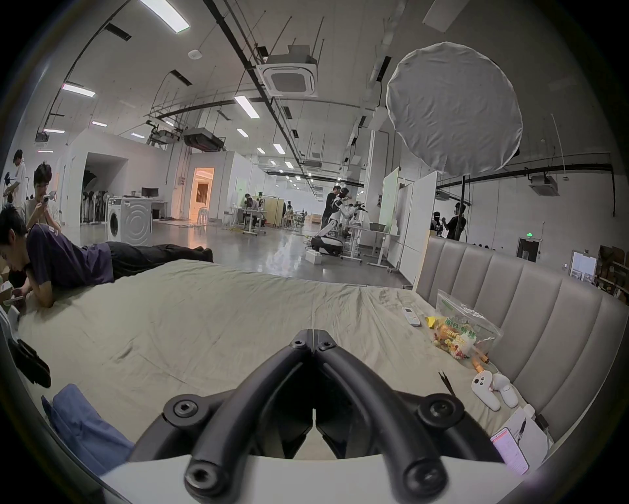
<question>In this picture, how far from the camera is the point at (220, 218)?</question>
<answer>6.48m</answer>
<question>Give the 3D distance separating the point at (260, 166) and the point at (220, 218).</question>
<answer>2.86m</answer>
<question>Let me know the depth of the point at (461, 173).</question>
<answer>0.85m</answer>
